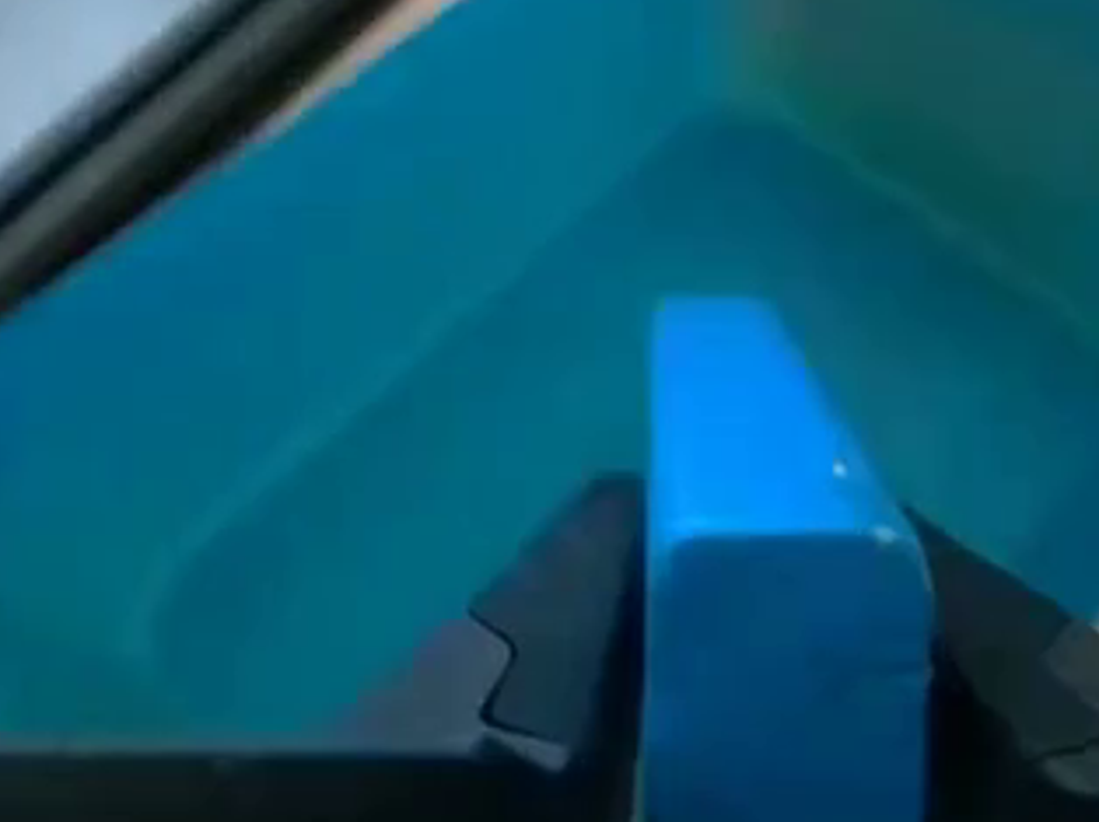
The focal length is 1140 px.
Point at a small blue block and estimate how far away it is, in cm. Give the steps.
Pixel: (785, 606)
Endpoints: (645, 620), (932, 628)
Size in the image = √((932 − 645)² + (628 − 620)²) = 287 px
Physical size ≈ 1.7 cm
Distance = focal length × physical size / size in the image = 1140 × 1.7 / 287 = 6.8 cm
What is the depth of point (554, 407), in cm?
21.3
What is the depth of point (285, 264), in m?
0.174
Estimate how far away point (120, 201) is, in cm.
22.6
